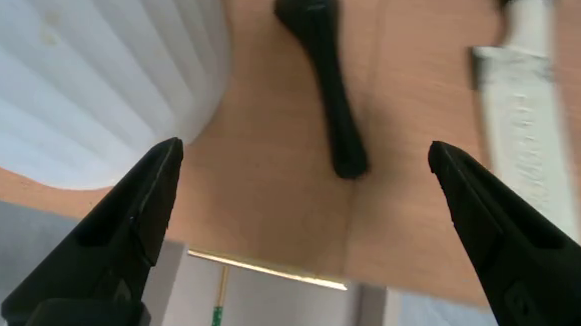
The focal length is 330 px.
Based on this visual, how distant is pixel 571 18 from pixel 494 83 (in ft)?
0.329

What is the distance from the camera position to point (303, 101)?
7.77 inches

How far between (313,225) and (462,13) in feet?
0.622

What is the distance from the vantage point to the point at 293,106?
0.643 ft

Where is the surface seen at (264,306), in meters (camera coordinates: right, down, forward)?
(-0.040, 0.220, 0.501)

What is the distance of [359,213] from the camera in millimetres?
177

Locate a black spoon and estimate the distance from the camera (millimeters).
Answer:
(331,97), 191 millimeters

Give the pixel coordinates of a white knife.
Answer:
(531, 149)

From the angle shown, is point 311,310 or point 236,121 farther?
point 311,310

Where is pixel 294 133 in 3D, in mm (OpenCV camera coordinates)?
(2, -17, 190)

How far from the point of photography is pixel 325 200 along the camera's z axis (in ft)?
0.585

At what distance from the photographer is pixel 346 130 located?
0.185 m

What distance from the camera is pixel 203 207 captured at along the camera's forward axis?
0.177 metres

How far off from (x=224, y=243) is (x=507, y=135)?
0.555 feet

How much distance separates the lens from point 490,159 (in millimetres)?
191

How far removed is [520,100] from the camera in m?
0.191

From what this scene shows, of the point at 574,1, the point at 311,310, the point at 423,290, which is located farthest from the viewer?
the point at 311,310

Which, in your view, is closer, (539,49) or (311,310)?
(539,49)

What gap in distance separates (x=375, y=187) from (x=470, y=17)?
0.151 m
